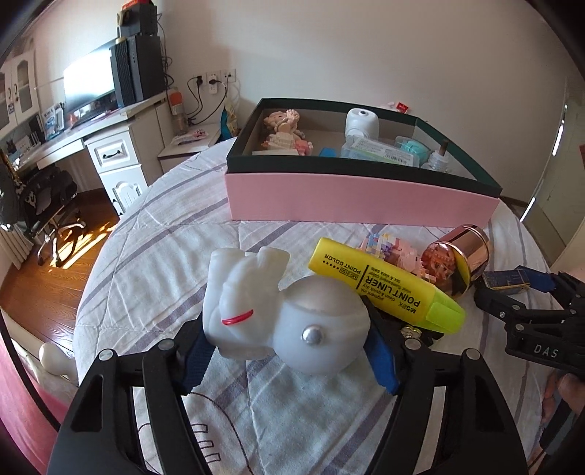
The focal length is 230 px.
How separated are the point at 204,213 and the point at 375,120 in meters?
0.260

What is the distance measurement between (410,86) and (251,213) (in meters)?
1.519

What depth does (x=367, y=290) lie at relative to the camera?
115 millimetres

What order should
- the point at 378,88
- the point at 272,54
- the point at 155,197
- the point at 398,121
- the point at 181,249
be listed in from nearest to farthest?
the point at 181,249
the point at 155,197
the point at 398,121
the point at 272,54
the point at 378,88

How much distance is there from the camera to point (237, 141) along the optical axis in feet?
0.586

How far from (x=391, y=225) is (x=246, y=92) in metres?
1.274

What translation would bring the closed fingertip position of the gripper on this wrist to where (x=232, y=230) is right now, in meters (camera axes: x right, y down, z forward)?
(-0.044, -0.043, 0.050)

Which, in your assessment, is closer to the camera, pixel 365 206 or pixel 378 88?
pixel 365 206

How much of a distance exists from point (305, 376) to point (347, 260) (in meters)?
0.068

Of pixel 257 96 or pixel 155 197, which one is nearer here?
pixel 155 197

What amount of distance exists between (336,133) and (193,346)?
14.40 inches

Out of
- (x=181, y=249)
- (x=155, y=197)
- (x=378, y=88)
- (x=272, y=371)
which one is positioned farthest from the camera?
(x=378, y=88)

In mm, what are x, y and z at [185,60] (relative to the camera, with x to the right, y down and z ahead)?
(-585, -1036, 888)

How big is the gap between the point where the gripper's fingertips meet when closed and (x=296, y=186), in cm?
8.5

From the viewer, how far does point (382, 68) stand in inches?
38.04

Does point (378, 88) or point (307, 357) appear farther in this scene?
point (378, 88)

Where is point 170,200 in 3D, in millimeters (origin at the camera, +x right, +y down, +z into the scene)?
(-119, -41, 205)

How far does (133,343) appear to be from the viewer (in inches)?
4.21

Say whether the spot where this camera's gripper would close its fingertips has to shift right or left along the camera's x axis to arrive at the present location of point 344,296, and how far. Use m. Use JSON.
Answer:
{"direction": "right", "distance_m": 0.024}

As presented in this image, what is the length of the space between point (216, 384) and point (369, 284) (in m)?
0.099

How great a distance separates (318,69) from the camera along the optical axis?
39.43 inches

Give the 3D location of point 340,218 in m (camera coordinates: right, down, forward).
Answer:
(0.046, -0.019, 0.190)

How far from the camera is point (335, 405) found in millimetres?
92

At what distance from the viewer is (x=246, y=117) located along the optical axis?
1.201m

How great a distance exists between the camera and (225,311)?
7.9 centimetres

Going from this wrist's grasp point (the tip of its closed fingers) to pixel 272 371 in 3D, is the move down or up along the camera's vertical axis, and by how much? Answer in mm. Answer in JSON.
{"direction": "down", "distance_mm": 35}

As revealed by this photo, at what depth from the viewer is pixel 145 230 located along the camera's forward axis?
0.575 ft
